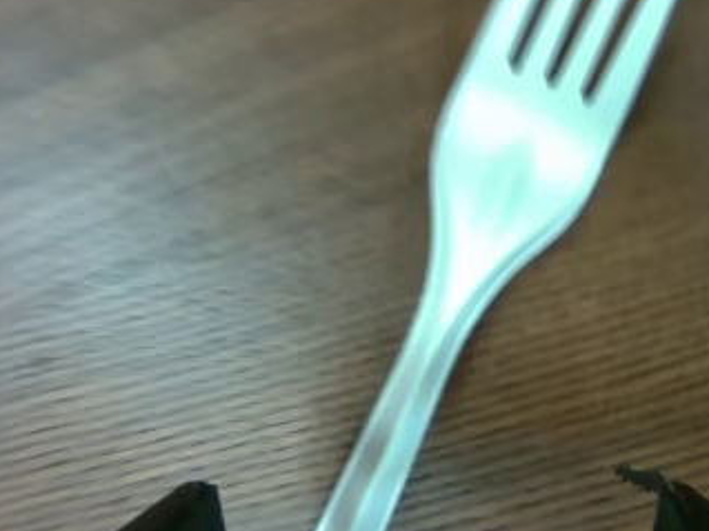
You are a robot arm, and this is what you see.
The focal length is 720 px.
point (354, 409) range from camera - 12.4 cm
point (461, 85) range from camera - 11.7 cm
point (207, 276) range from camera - 12.6 cm
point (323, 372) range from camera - 12.4 cm
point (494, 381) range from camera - 11.9 cm
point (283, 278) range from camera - 12.4 cm
